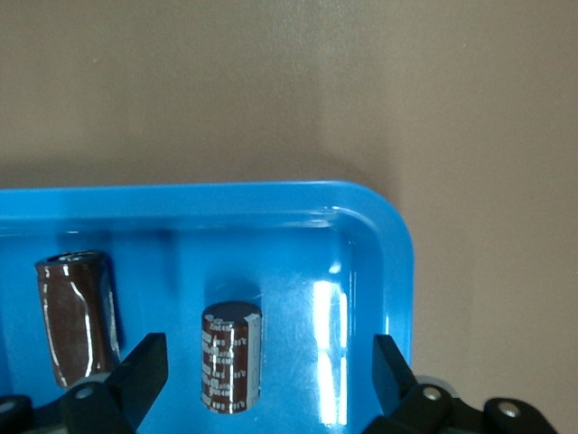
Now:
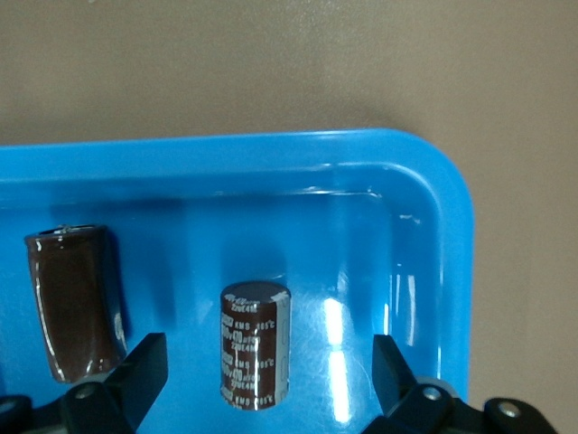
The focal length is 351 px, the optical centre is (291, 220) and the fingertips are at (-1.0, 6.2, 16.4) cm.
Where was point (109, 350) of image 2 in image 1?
[105, 360]
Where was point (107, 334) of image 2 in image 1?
[103, 346]
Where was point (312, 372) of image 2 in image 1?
[282, 380]
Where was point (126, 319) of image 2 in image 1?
[121, 332]
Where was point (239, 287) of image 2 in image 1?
[218, 307]
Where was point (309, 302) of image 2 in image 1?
[280, 319]
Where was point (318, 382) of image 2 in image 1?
[287, 390]
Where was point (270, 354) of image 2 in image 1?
[242, 366]
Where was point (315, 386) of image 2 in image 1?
[285, 393]
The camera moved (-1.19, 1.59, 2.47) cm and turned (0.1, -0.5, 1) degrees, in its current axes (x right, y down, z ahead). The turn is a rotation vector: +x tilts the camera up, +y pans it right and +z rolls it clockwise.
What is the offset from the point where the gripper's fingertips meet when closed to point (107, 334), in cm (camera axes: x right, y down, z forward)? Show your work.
In image 1: (103, 346)
Lens distortion: small, but the parallax is too slight for a reliable depth
Estimated depth ≈ 14.7 cm
Right of the camera = (x − centre x) × depth / focal length = (107 − 291) × 14.7 / 351 = -7.7 cm
Down from the camera = (y − centre y) × depth / focal length = (334 − 220) × 14.7 / 351 = 4.8 cm
Offset = (right, down, depth) − fingertips = (-7.7, 4.8, 14.7) − (-1.0, 6.2, 16.4) = (-6.7, -1.4, -1.7) cm
Between the fingers? no
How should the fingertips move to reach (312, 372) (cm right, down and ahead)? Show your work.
In image 1: (282, 380)
Lens distortion: small
Corrected for the turn = (282, 380) rotated by (-0.1, 0.5, -1) degrees = (288, 381)
Disparity in x = 288 − 312 = -24 px
Pixels from centre = 288 − 291 = -3 px
Depth = (focal length × move right − pixels from centre × move ahead) / disparity = (351 × (-1.19) − (-3) × 2.47) / (-24) = (-417.69 − (-7.41)) / (-24) = -410.28 / (-24) = 17.1 cm
Right of the camera = (x − centre x) × depth / focal length = (312 − 291) × 17.1 / 351 = 1.0 cm
Down from the camera = (y − centre y) × depth / focal length = (372 − 220) × 17.1 / 351 = 7.4 cm
Offset = (right, down, depth) − fingertips = (1.0, 7.4, 17.1) − (-1.0, 6.2, 16.4) = (2.0, 1.2, 0.7) cm
Between the fingers? maybe
